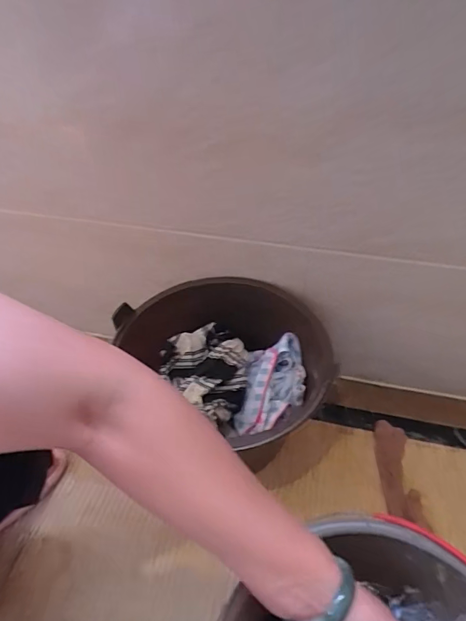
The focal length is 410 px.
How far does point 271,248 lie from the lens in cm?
53.8

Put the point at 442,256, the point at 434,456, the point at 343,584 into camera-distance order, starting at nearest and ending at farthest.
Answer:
the point at 343,584 < the point at 442,256 < the point at 434,456

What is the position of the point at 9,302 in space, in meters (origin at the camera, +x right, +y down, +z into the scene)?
(-0.131, -0.005, 0.243)

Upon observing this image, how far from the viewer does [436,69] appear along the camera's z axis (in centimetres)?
35.1

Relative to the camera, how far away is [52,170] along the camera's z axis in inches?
21.69

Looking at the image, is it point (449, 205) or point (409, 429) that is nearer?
point (449, 205)

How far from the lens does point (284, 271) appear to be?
1.843 ft

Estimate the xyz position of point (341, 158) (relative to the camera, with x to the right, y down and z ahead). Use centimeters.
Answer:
(11.7, -16.4, 44.5)

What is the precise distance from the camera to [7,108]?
497 mm

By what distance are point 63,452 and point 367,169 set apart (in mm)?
530

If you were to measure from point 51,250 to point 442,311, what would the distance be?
56.9 cm

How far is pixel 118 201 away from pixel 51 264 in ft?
0.539

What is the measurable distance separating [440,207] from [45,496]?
0.609 metres

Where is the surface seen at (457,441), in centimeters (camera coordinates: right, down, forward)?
(32.2, 18.8, 59.1)

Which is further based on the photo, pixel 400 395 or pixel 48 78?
pixel 400 395

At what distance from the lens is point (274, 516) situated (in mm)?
296

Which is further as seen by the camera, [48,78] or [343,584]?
[48,78]

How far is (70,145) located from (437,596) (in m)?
0.609

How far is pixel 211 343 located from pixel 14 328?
0.331 m

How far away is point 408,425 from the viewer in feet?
2.035

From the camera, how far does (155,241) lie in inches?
22.50

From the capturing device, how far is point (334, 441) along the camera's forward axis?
591 mm

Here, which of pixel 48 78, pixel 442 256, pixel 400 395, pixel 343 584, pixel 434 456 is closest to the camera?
pixel 343 584
